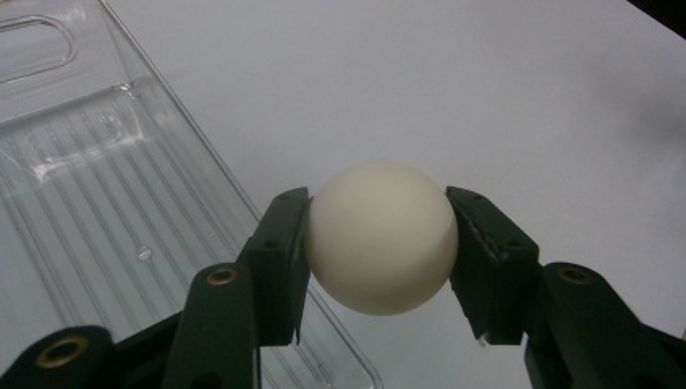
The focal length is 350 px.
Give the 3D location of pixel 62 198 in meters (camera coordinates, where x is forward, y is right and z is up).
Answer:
(0.204, -0.165, -0.002)

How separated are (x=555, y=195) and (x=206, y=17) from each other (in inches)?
12.78

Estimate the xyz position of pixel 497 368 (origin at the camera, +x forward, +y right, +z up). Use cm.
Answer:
(21.1, 9.3, -10.5)

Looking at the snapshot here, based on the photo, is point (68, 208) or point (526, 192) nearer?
point (68, 208)

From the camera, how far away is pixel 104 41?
0.262m

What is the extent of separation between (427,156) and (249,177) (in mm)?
136

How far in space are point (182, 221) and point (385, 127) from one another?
16.3cm

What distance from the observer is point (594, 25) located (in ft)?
1.359

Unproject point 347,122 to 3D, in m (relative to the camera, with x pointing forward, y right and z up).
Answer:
(0.274, 0.003, 0.056)

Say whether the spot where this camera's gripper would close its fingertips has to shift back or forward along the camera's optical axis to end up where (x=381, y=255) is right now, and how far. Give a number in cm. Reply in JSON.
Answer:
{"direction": "back", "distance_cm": 4.5}

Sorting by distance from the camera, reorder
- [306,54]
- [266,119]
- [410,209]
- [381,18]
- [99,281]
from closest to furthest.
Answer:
[410,209] → [99,281] → [266,119] → [306,54] → [381,18]

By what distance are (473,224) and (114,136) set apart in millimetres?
241

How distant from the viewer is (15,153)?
21.1 centimetres

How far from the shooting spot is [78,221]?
7.91 inches

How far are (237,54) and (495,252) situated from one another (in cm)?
27.8

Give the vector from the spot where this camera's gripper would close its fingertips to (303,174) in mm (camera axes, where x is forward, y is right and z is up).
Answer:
(132, -37, 22)

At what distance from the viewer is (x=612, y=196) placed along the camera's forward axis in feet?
0.968

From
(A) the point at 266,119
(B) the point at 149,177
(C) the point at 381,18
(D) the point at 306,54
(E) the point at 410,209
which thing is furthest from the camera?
(C) the point at 381,18

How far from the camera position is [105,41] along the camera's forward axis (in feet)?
0.859

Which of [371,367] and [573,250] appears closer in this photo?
[371,367]

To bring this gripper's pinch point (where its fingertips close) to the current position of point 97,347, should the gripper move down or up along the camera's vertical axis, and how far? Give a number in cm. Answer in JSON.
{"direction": "down", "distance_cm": 1.7}

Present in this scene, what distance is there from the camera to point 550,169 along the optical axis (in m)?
0.295

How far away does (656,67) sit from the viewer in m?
0.399

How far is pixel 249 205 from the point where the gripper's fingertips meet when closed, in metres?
0.132

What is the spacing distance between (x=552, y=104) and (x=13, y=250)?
0.421m

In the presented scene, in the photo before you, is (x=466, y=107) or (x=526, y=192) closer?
(x=526, y=192)

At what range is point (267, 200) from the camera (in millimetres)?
230
